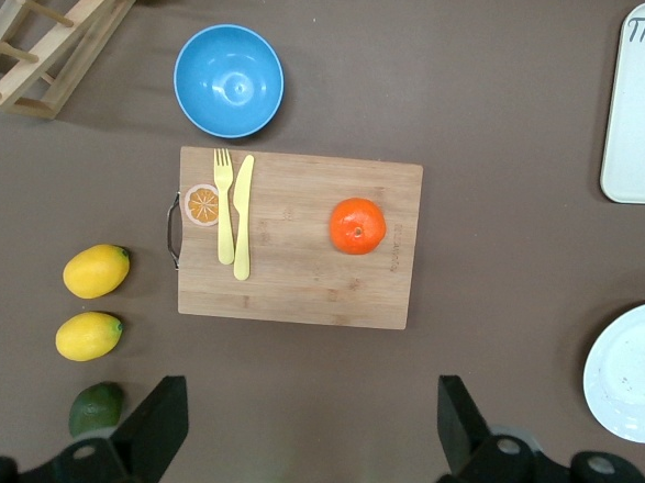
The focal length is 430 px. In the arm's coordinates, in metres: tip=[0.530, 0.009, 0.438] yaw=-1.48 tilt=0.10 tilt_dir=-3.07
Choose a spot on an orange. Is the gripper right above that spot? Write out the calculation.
Orange: at (357, 224)
Going straight down, the gripper lands at: (333, 214)
Offset right in the image ≈ 0.030 m
Offset up in the image ≈ -0.011 m
Image right, in the arm's axes = (cos(yaw), sin(yaw)) = (cos(-1.48), sin(-1.48)) = (0.091, -0.996)
Image up, in the arm's axes = (-sin(yaw), cos(yaw)) = (0.996, 0.091)
Move = offset right × image right + offset up × image up = 0.030 × (0.091, -0.996) + (-0.011) × (0.996, 0.091) = (-0.008, -0.031) m
New position = tip + move = (0.530, 0.009) + (-0.008, -0.031) = (0.522, -0.022) m
Distance to move = √((-0.008)² + (-0.031)²) = 0.032 m
Lined up (within 0.02 m)? 0.032 ≥ 0.02, so no
